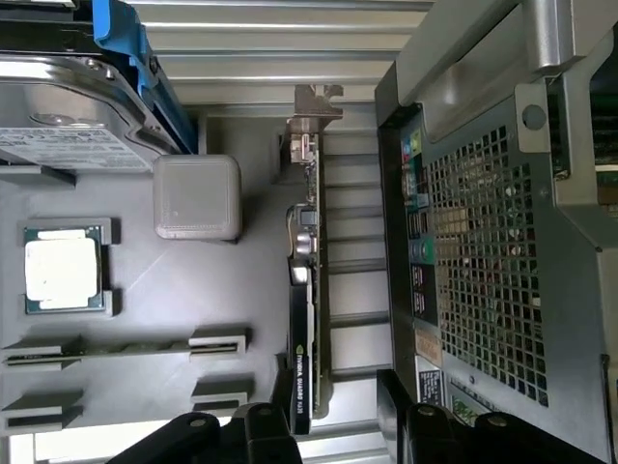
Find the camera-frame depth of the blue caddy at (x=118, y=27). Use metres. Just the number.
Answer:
0.109
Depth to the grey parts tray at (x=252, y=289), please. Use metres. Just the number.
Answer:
0.267
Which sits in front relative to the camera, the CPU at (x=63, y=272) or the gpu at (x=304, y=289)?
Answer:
gpu
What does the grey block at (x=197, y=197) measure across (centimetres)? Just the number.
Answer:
2.9
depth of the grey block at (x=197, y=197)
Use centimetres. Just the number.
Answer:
12.7
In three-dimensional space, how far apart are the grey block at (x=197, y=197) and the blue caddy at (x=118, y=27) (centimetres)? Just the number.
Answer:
5.4
